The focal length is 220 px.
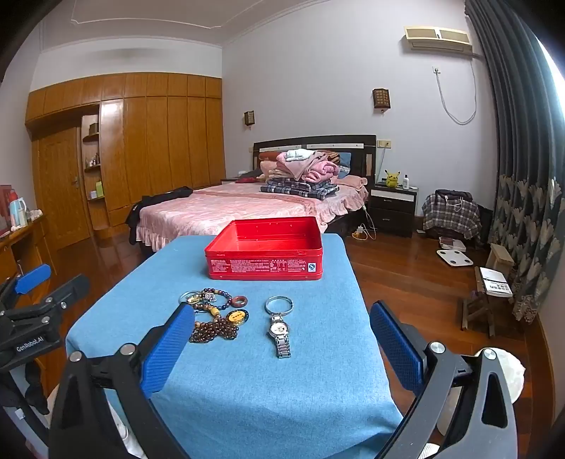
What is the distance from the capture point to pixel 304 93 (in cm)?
244.3

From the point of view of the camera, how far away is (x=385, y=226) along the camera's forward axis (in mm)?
2018

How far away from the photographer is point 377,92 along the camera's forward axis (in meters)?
1.847

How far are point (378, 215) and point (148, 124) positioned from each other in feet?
11.218

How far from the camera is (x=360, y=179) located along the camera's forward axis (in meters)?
2.212

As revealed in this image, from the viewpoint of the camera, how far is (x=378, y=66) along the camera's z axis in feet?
5.658

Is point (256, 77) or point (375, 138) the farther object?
point (256, 77)

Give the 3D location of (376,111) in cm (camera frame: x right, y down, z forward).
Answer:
(108.0, -148.9, 199.9)

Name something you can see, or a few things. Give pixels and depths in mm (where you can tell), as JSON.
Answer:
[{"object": "empty red tin box", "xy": [265, 249]}, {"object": "small wooden stool", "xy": [484, 296]}, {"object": "white scale", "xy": [453, 257], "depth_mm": 1409}, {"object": "blue-covered table", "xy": [317, 388], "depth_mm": 207}, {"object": "silver wristwatch", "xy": [280, 332], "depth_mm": 290}, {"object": "dark nightstand", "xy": [392, 204], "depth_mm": 1907}]

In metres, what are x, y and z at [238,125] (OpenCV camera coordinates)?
(-0.780, -2.025, 3.381)

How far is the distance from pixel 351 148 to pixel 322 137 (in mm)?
429

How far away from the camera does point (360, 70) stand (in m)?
1.882

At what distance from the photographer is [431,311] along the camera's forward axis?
950mm

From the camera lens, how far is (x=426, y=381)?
4.9 centimetres

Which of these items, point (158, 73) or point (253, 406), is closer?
point (253, 406)

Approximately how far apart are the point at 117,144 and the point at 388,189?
353.1 centimetres

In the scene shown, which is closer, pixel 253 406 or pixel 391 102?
pixel 253 406

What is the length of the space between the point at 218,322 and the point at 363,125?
2597 millimetres
